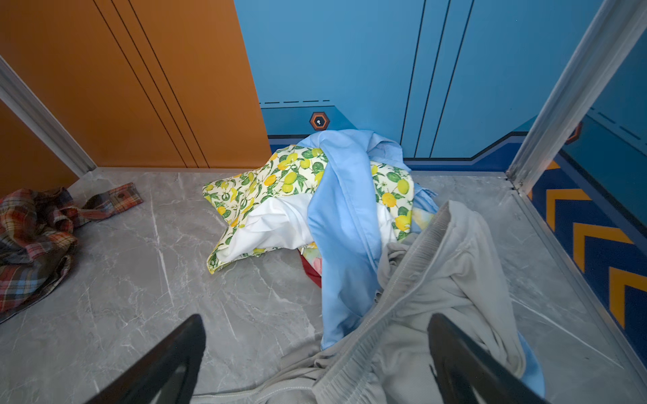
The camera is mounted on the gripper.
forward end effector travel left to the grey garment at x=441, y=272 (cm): 12.8
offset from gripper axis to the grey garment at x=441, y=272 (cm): right by 14.3, down by 10.0
